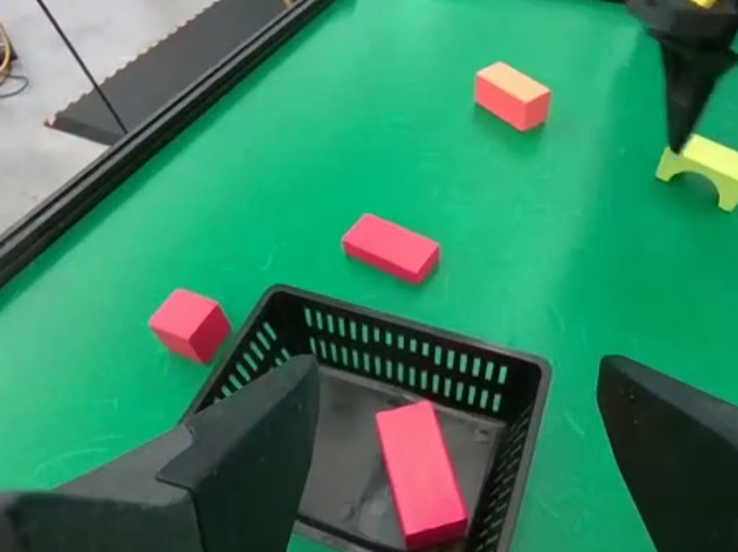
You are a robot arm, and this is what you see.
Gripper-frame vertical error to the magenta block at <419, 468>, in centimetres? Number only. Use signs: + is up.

-12.0

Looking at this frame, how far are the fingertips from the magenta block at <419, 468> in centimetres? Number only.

17.4

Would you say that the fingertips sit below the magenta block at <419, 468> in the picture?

no

